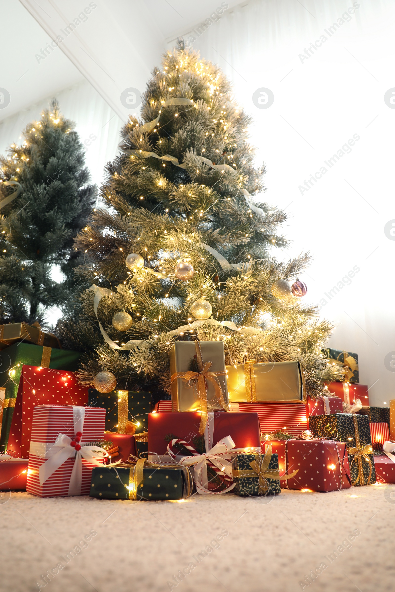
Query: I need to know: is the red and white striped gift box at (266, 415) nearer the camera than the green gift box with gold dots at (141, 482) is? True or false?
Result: False.
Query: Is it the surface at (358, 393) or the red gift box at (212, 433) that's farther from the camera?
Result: The surface at (358, 393).
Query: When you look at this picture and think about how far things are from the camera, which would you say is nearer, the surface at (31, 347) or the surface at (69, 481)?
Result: The surface at (69, 481).
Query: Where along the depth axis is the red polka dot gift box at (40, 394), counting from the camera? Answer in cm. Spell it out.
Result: One hundred eighteen centimetres.
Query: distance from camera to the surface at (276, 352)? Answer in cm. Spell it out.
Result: One hundred thirty-five centimetres.
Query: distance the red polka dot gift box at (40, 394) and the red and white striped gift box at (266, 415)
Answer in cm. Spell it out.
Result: Fifty-nine centimetres.
